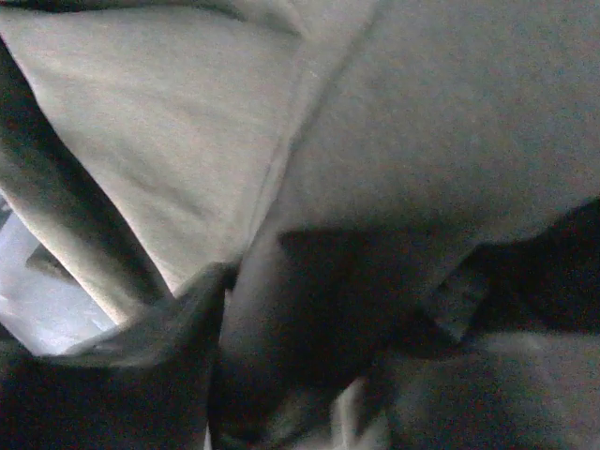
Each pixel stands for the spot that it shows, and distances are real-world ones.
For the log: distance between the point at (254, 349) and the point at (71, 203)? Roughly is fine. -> I'd say 12 centimetres.
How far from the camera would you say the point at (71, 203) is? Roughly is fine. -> It's about 16 centimetres away.
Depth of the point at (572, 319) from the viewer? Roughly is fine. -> Roughly 11 centimetres from the viewpoint.
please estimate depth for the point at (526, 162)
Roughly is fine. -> Close to 9 centimetres.
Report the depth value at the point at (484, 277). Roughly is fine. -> Roughly 11 centimetres.
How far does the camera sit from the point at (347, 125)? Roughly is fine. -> It's roughly 9 centimetres from the lens.
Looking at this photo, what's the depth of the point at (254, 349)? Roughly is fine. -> 10 centimetres from the camera.
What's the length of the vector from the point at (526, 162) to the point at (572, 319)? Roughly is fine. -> That's roughly 5 centimetres.
